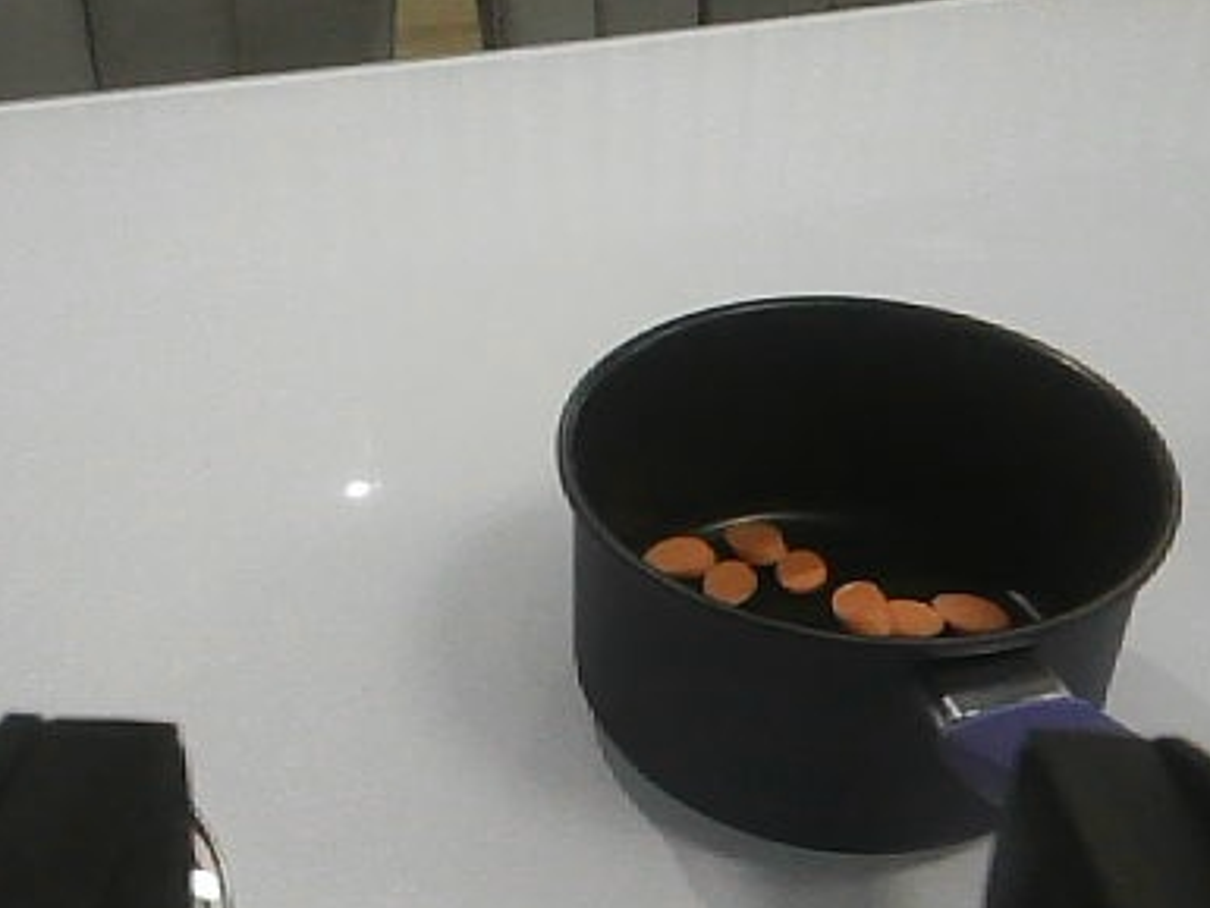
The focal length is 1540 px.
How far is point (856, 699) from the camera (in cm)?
37.2
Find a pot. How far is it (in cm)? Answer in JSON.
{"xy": [919, 444], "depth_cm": 49.3}
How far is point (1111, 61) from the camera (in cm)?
90.3
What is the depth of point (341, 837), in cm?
42.3
